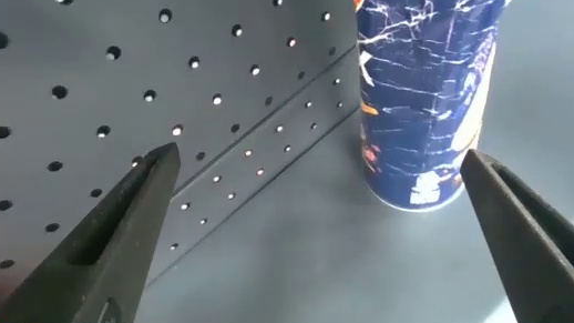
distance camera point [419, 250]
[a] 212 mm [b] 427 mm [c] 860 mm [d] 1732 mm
a

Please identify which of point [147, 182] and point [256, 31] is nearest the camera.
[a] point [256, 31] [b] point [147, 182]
b

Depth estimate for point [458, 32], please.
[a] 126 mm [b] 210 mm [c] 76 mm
a

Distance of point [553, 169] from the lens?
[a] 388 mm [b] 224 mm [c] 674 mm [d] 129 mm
b

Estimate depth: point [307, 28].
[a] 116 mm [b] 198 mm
b

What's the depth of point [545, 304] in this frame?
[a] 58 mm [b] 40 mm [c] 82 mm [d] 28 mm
c

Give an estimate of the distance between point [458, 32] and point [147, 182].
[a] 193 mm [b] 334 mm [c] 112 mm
c

